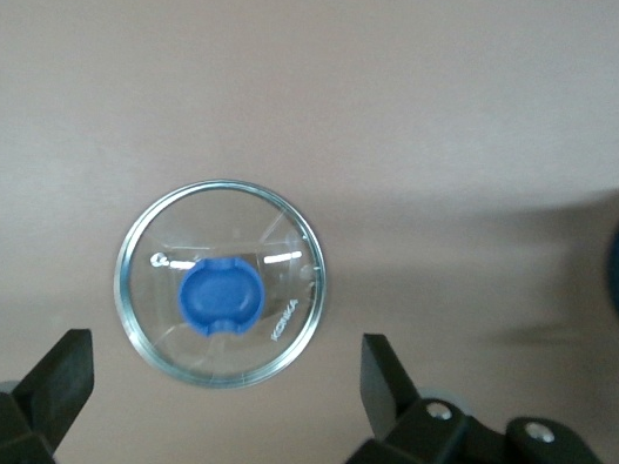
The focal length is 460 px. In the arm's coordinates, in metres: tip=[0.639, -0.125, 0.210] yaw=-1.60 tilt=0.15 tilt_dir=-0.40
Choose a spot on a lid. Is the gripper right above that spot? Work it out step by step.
Lid: at (220, 276)
Spot straight below the gripper: (230, 285)
Error right in the image ≈ -0.007 m
Error up in the image ≈ 0.007 m
Image right, in the arm's axes = (cos(yaw), sin(yaw)) = (cos(-1.60), sin(-1.60)) = (-0.029, -1.000)
Image up, in the arm's axes = (-sin(yaw), cos(yaw)) = (1.000, -0.029)
Move = error right × image right + error up × image up = -0.007 × (-0.029, -1.000) + 0.007 × (1.000, -0.029) = (0.007, 0.007) m
New position = tip + move = (0.639, -0.125) + (0.007, 0.007) = (0.646, -0.118) m
Length of the move = √(0.007² + 0.007²) = 0.010 m
Lined up (within 0.02 m)? 0.010 < 0.02, so yes
